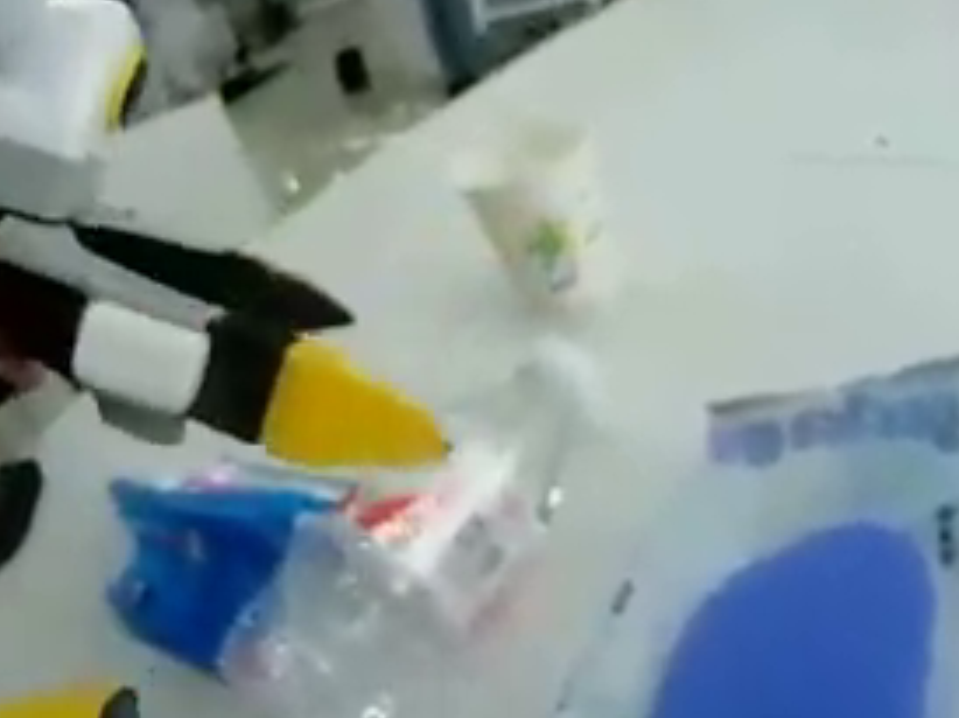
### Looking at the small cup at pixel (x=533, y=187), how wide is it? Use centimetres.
5.9 centimetres

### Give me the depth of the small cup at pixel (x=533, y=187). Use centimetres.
34.2 centimetres

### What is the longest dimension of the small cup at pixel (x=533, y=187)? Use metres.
0.093 metres

